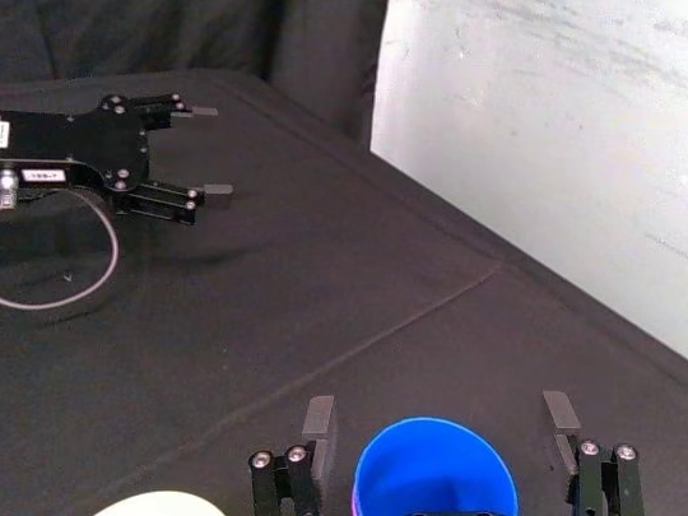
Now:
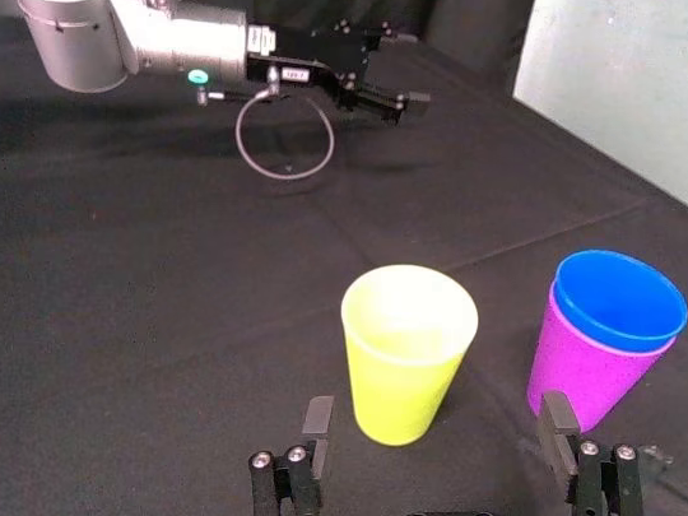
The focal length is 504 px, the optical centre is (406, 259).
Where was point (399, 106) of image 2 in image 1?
[190, 204]
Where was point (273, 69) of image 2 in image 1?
[7, 173]
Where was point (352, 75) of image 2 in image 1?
[122, 173]
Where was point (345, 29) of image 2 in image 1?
[118, 109]
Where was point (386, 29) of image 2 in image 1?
[177, 103]
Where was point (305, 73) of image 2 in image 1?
[57, 172]
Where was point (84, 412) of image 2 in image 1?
out of view
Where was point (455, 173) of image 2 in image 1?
[289, 257]
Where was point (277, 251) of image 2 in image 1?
[29, 415]
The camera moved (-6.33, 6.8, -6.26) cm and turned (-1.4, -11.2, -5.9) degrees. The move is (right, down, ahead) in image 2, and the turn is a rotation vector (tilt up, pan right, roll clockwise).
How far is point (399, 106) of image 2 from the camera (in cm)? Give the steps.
Same point in image 1: (190, 204)
Lens distortion: small
Corrected for the turn = (190, 204) rotated by (1.4, 11.2, 5.9) degrees = (305, 179)
Disparity in x = 305 - 399 = -94 px
Pixels from centre = 305 - 406 = -101 px
Depth = (focal length × move right - pixels from centre × move ahead) / disparity = (504 × (-6.33) - (-101) × (-6.26)) / (-94) = (-3190.32 - 632.26) / (-94) = -3822.58 / (-94) = 40.7 cm
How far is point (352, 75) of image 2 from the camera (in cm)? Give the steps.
Same point in image 1: (122, 173)
Lens distortion: small
Corrected for the turn = (122, 173) rotated by (1.4, 11.2, 5.9) degrees = (249, 146)
Disparity in x = 249 - 352 = -103 px
Pixels from centre = 249 - 406 = -157 px
Depth = (focal length × move right - pixels from centre × move ahead) / disparity = (504 × (-6.33) - (-157) × (-6.26)) / (-103) = (-3190.32 - 982.82) / (-103) = -4173.14 / (-103) = 40.5 cm
